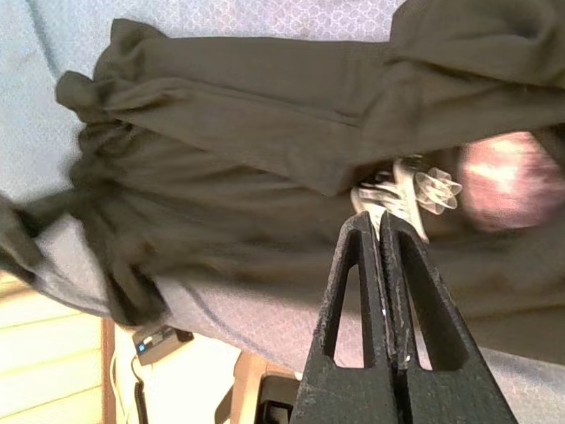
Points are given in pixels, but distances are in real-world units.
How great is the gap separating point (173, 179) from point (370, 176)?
0.618 ft

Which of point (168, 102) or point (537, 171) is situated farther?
point (168, 102)

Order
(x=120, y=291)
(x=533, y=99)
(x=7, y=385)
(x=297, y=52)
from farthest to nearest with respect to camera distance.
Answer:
(x=7, y=385), (x=120, y=291), (x=297, y=52), (x=533, y=99)

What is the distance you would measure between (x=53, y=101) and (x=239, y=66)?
286mm

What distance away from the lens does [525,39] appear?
201 millimetres

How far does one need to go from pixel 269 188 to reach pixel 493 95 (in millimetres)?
167

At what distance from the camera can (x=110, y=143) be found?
0.43 meters

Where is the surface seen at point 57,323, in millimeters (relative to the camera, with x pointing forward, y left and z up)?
(1471, 678, -342)

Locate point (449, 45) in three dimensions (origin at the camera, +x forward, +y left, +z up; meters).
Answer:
(0.212, -0.080, 0.080)

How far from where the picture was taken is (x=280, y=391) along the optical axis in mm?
772

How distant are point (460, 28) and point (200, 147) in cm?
21.9

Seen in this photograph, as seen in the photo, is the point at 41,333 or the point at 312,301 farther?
the point at 41,333

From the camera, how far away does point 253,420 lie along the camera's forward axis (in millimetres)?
813

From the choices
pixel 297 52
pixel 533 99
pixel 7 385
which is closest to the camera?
pixel 533 99

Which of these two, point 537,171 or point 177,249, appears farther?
point 177,249

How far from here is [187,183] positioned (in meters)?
0.38

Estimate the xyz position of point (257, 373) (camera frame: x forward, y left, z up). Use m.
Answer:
(0.815, 0.042, -0.288)

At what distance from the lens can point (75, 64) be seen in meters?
0.51

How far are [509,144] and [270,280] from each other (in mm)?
195

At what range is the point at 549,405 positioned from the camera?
0.715ft

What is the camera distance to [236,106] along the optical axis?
0.35m

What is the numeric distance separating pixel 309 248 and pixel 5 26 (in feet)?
1.75

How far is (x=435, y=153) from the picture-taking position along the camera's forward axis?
24.2 centimetres
